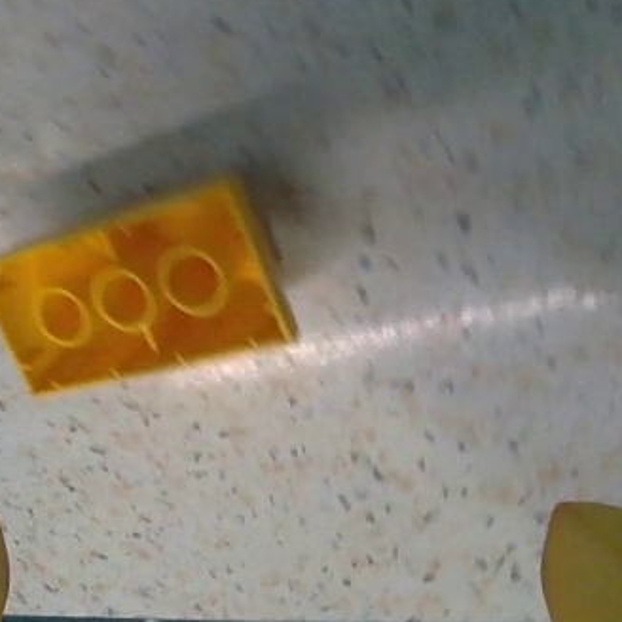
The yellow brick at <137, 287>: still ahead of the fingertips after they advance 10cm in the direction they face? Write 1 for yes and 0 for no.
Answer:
0
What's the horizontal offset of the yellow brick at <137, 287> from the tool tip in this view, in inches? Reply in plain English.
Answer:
The left-right offset of the yellow brick at <137, 287> with respect to the end effector is 1.0in to the left.
